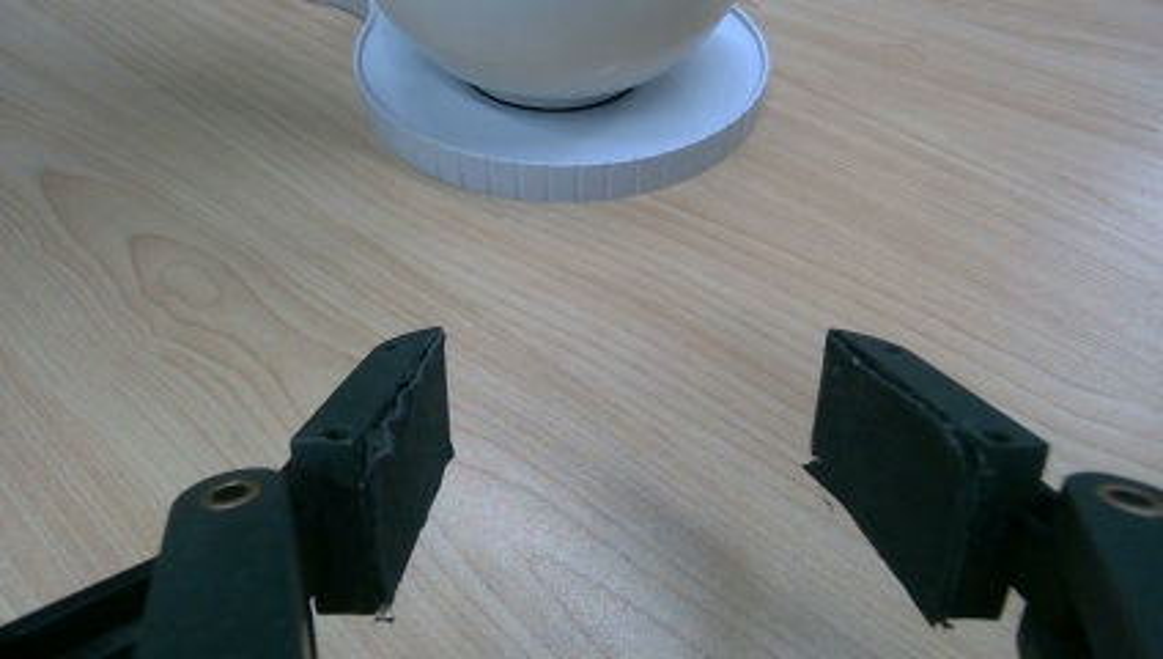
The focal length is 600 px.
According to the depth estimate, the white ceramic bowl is 175 mm from the camera.
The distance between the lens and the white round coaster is 211 mm.
